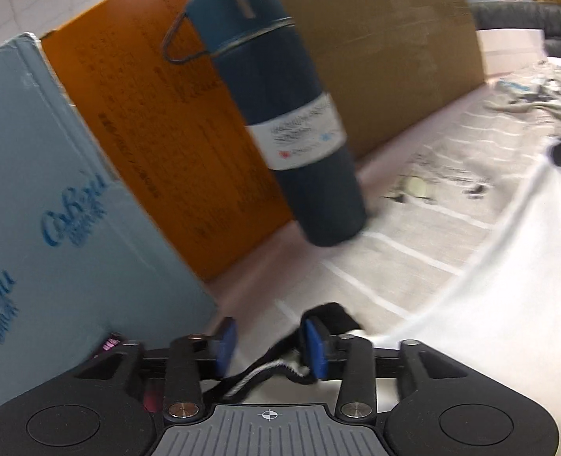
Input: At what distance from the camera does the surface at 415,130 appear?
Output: 14in
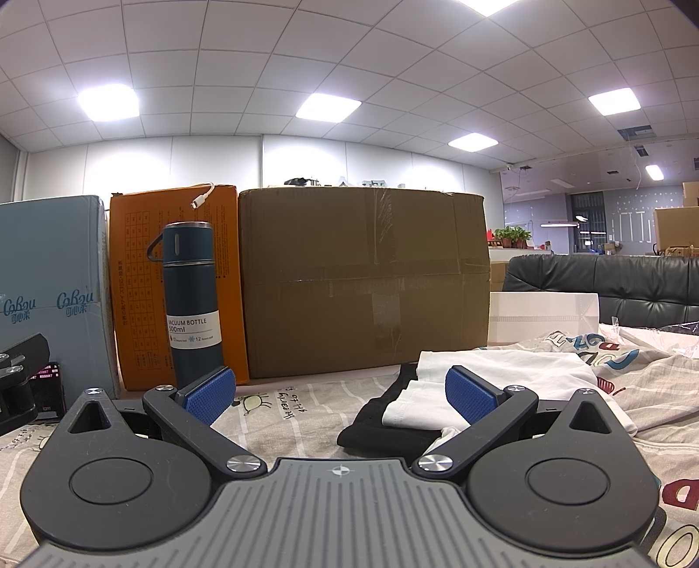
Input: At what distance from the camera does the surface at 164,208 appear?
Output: 15in
